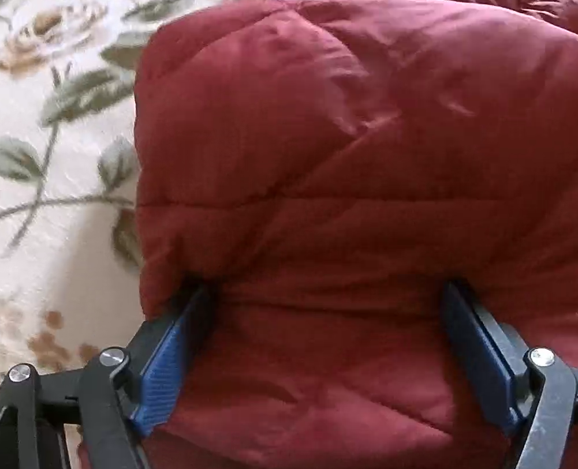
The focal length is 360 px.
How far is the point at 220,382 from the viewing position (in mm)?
105

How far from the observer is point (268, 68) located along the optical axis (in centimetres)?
9.2

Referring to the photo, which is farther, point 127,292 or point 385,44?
point 127,292

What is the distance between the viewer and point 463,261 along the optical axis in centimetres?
10.2

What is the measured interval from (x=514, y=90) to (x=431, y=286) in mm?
67

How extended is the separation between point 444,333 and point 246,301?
6.5 cm

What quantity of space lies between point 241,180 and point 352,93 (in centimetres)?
3.9

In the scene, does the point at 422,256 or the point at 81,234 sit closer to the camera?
the point at 422,256

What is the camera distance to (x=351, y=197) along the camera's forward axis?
3.77 inches

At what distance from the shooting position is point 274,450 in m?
0.090

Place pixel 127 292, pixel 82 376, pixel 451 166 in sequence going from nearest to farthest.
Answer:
1. pixel 82 376
2. pixel 451 166
3. pixel 127 292

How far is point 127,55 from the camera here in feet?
0.741

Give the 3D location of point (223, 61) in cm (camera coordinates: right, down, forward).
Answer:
(-2.0, -5.1, 9.6)

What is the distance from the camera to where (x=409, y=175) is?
0.301ft

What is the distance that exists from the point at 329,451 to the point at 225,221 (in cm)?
7.2

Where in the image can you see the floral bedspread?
[23, 89]

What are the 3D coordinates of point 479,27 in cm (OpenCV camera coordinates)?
(6.0, -6.4, 8.7)

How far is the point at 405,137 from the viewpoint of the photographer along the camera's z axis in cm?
8.9
